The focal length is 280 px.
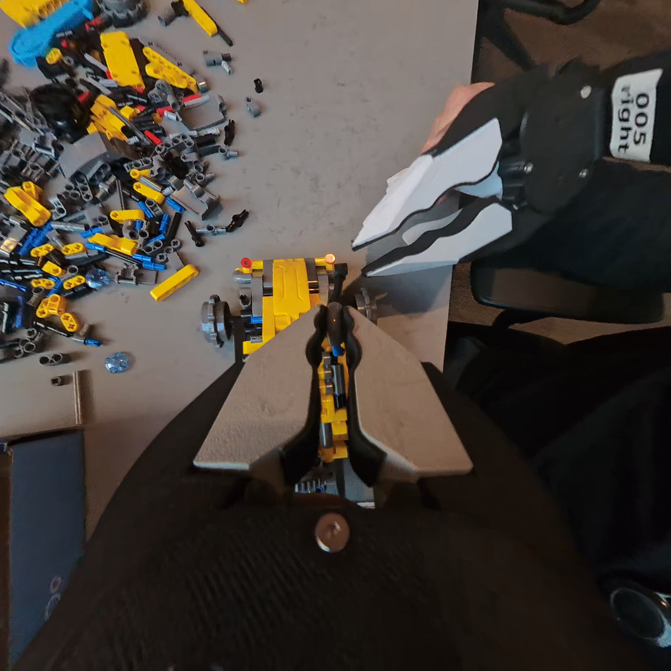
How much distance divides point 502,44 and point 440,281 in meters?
1.400

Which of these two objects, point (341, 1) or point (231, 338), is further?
point (341, 1)

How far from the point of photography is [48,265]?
215 mm

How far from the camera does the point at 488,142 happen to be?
6.26 inches

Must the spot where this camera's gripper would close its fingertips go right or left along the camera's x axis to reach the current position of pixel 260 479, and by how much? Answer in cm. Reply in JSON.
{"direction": "left", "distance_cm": 1.7}

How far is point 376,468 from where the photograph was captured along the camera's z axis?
0.229ft

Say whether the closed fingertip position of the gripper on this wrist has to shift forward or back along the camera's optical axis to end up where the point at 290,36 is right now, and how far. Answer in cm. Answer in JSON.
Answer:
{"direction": "forward", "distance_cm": 13.3}

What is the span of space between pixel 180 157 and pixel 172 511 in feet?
0.943

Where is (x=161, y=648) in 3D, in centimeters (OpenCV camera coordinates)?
(-2.4, 4.2, 3.8)

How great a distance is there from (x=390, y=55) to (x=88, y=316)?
38.5 cm

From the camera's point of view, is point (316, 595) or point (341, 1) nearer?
point (316, 595)

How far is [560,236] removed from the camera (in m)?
0.283

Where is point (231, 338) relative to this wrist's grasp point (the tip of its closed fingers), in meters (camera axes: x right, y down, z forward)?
(-0.086, 0.017, 0.080)

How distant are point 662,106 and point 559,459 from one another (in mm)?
227

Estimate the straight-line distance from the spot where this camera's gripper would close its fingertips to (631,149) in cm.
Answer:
18.4

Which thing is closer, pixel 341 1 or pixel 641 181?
pixel 641 181

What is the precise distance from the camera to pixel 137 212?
231 millimetres

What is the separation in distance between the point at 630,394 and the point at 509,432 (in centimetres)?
9.3

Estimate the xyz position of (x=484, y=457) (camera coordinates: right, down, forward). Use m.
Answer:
(0.035, 0.029, 0.066)

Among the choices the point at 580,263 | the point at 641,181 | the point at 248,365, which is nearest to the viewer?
the point at 248,365

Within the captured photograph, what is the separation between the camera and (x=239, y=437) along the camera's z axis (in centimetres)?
7.1

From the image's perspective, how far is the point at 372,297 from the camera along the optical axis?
0.719 feet

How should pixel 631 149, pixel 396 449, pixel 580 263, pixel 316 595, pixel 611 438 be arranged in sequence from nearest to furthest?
pixel 316 595
pixel 396 449
pixel 631 149
pixel 611 438
pixel 580 263

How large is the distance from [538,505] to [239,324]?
19.6 cm

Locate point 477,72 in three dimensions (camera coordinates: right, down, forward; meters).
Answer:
(0.590, -1.093, 1.170)

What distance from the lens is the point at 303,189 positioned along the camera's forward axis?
26.1cm

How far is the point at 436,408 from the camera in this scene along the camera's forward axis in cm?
7.9
